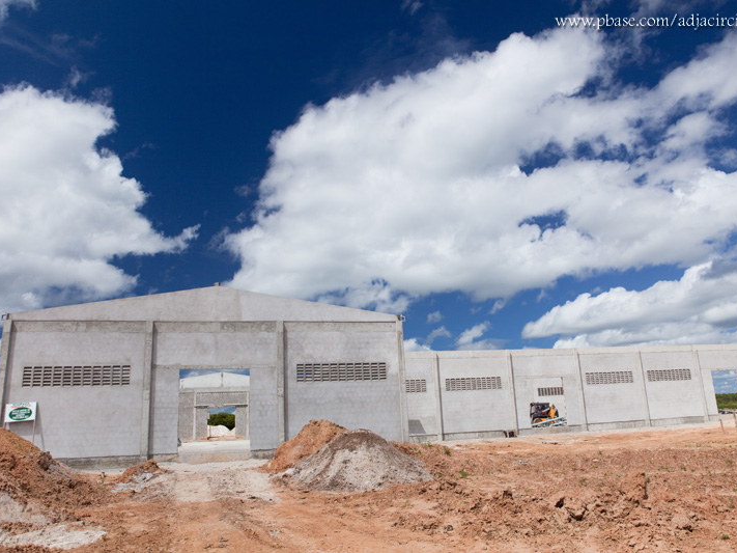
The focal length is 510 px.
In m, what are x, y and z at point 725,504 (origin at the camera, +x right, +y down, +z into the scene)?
(7.29, 4.67, 10.39)

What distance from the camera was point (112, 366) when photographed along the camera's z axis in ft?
77.1

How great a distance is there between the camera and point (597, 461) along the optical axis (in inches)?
736

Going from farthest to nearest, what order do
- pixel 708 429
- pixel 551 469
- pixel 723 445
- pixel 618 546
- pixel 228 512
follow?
pixel 708 429
pixel 723 445
pixel 551 469
pixel 228 512
pixel 618 546

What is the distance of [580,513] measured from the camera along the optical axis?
32.5 feet

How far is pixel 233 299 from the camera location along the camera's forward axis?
25948 mm

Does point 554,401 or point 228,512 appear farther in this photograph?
point 554,401

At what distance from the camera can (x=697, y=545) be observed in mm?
8431

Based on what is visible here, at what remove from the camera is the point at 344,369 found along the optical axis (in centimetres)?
2558

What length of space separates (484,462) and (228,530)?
38.7 feet

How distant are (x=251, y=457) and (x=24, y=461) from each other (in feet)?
33.3

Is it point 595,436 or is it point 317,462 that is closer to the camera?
point 317,462

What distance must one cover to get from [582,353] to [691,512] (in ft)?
90.1

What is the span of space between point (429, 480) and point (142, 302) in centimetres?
1644

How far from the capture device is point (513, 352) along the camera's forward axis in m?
34.5

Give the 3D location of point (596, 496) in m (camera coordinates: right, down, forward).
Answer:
(4.77, 4.60, 10.68)

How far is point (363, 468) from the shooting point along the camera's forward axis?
15718mm

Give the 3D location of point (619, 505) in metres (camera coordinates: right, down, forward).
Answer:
(4.98, 4.55, 10.13)

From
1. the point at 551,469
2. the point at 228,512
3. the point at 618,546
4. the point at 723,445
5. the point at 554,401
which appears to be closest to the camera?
the point at 618,546

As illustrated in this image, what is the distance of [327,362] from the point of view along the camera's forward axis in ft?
83.5

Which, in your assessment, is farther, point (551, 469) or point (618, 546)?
point (551, 469)

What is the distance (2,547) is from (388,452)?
1017 cm

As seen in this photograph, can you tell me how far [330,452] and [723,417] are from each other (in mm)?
36583
